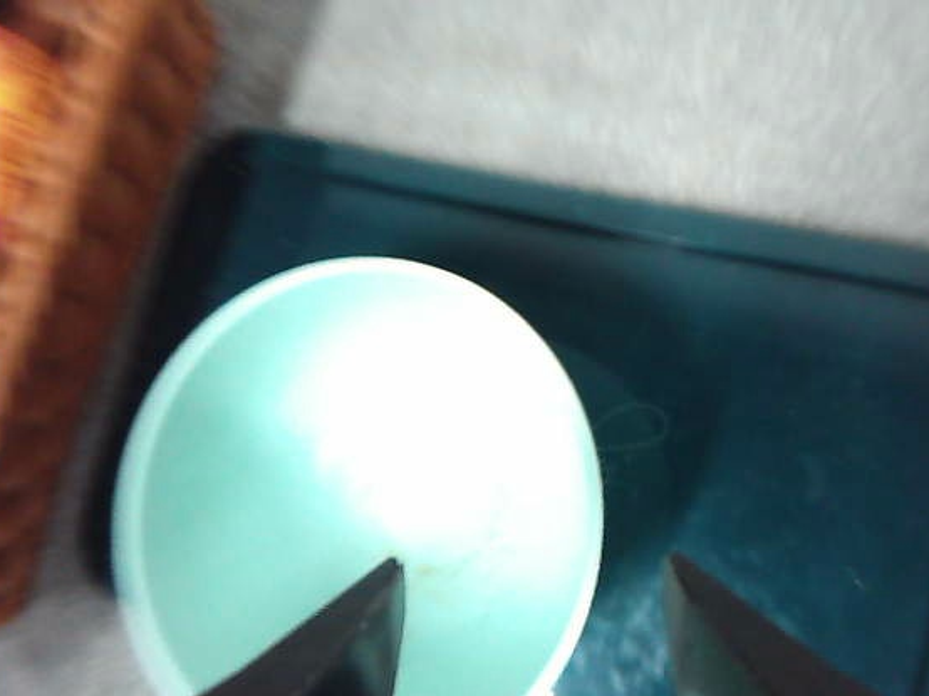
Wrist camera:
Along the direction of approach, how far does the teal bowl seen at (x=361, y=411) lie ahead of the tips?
That'd be 10.5 cm.
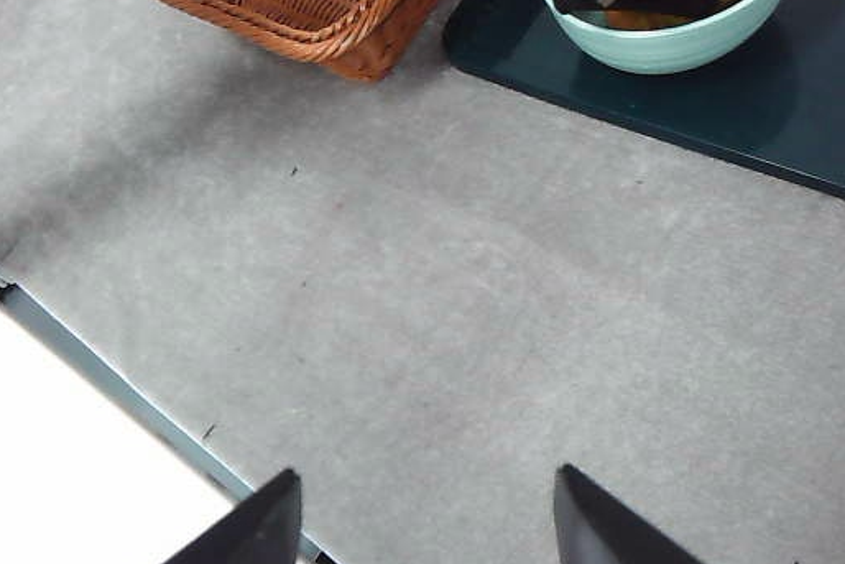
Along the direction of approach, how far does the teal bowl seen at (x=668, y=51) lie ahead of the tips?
That'd be 24.3 cm.
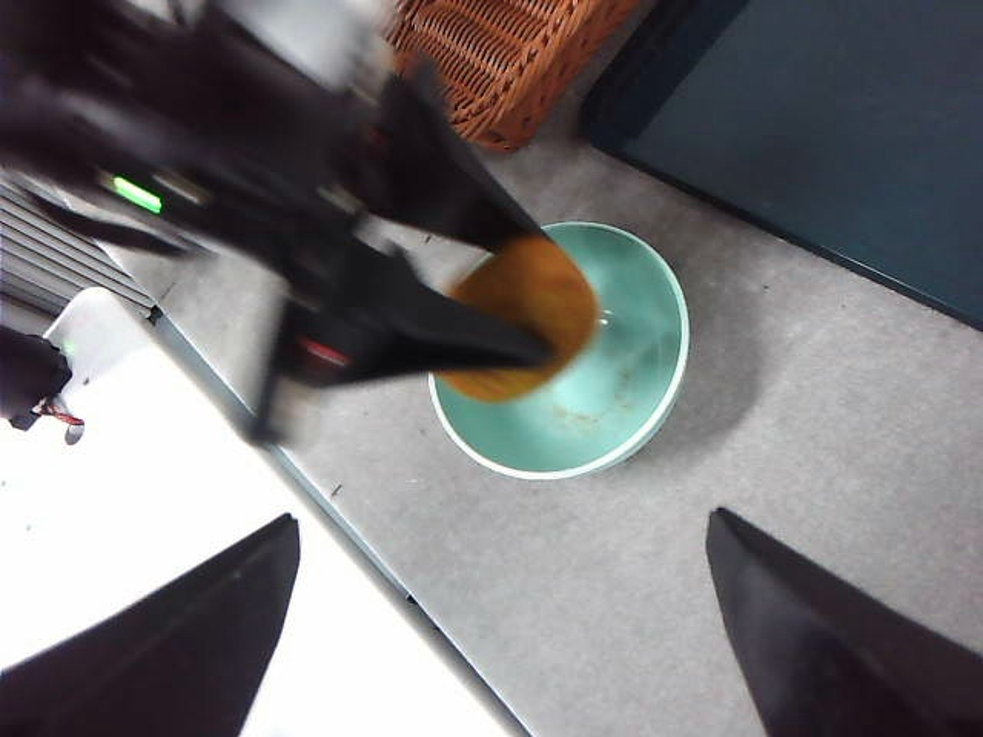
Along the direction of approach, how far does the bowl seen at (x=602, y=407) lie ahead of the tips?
That'd be 20.4 cm.
